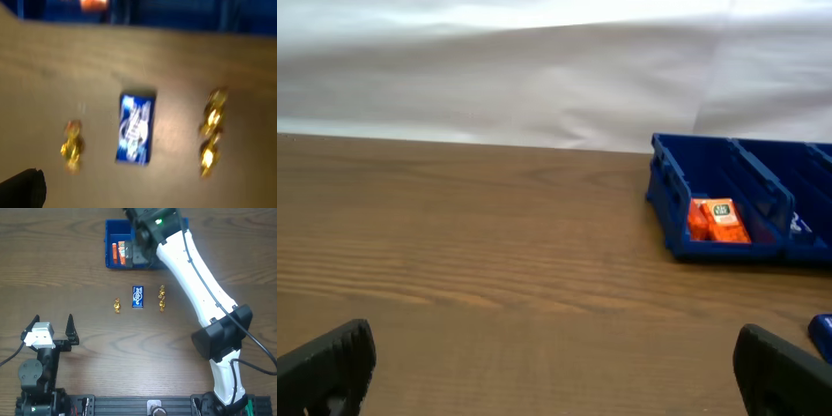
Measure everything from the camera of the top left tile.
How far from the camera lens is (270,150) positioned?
287mm

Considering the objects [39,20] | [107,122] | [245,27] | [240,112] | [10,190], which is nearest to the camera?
[10,190]

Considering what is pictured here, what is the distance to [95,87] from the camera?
0.980 feet

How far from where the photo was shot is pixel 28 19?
252 millimetres

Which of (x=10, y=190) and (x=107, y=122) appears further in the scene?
(x=107, y=122)

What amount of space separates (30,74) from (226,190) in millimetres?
270

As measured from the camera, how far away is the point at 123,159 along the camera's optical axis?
28.8 centimetres

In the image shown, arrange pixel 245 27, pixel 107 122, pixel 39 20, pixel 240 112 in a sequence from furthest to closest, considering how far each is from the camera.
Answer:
1. pixel 107 122
2. pixel 240 112
3. pixel 39 20
4. pixel 245 27

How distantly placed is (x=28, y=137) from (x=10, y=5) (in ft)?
0.52

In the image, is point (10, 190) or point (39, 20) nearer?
point (10, 190)

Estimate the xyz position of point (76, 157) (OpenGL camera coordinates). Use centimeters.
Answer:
(-7.4, -6.4, -31.9)

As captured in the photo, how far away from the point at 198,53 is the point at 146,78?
0.07 m

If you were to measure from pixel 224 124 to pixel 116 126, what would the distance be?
0.13m

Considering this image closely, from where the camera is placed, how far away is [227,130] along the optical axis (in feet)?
0.95

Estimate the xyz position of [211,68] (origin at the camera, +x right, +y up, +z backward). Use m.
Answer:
(0.082, 0.040, -0.276)

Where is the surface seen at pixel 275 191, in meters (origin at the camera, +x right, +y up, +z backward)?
(0.166, -0.108, -0.297)

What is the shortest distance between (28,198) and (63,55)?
0.23 m

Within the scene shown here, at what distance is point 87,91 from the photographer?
0.988 feet

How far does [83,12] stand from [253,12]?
0.18m

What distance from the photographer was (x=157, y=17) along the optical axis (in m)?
0.26

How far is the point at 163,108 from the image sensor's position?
0.29m

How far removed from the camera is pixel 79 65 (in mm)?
296

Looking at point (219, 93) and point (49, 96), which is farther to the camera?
point (49, 96)
